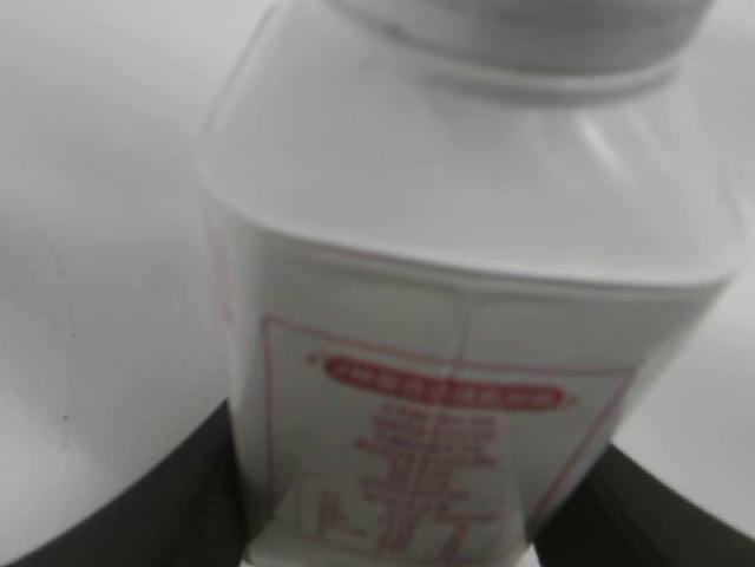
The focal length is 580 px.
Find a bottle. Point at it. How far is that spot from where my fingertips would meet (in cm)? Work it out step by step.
Where the fingertips would meet: pixel (390, 435), depth: about 12.0 cm
Bottle: pixel (540, 225), depth: about 18.3 cm
Forward = object depth - fingertip depth = 18.3 - 12.0 = 6.3 cm
Right of the fingertips: about 4.9 cm
Down from the fingertips: about -4.8 cm
Distance = sqrt(forward^2 + right^2 + down^2) = sqrt(6.3^2 + 4.9^2 + (-4.8)^2) = 9.3 cm
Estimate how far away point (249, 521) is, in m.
0.108
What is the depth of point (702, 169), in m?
0.223
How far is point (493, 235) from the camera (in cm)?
17.4
